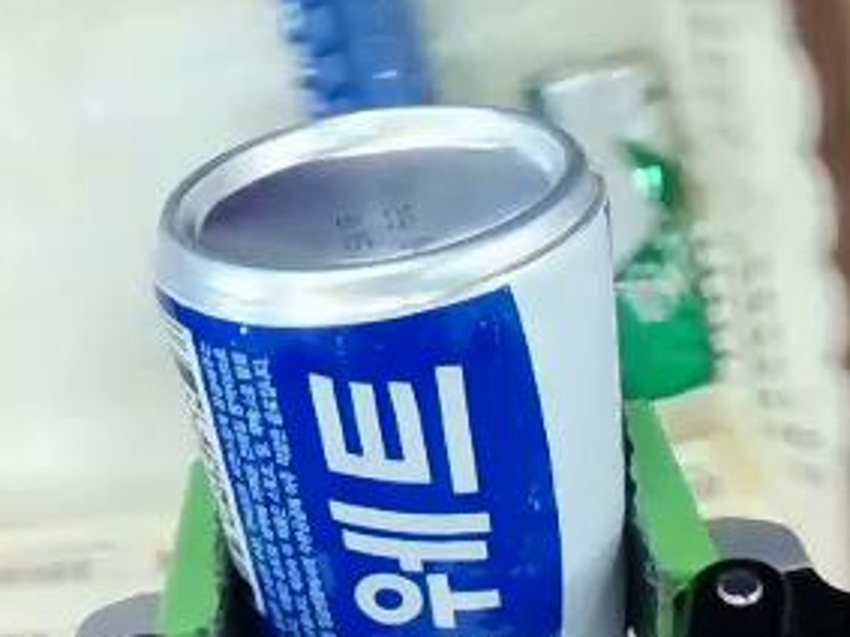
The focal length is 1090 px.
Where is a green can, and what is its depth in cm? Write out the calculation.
Location: (608, 100)
Endpoints: (588, 65), (693, 388)
Size in the image = √((693 − 588)² + (388 − 65)²) = 340 px
Actual size ≈ 12.7 cm
Distance from the camera = focal length × actual size / size in the image = 1090 × 12.7 / 340 = 40.7 cm
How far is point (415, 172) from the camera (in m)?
0.12
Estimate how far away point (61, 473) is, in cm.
48.1
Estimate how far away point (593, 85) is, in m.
0.39
